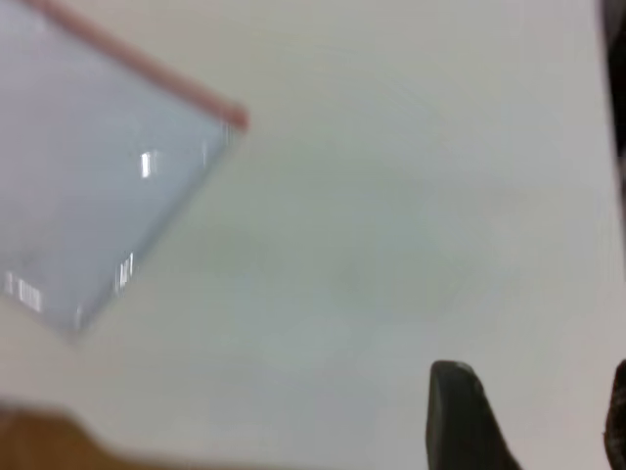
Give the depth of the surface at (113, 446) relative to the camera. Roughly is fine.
Looks like 0.44 meters.
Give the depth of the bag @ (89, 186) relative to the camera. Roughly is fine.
Looks like 0.52 meters.
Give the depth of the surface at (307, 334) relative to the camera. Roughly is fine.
Looks like 0.48 meters.
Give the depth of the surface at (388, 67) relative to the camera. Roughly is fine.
Looks like 0.59 meters.
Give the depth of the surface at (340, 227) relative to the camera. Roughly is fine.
Looks like 0.52 meters.
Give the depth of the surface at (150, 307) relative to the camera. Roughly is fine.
Looks like 0.48 meters.
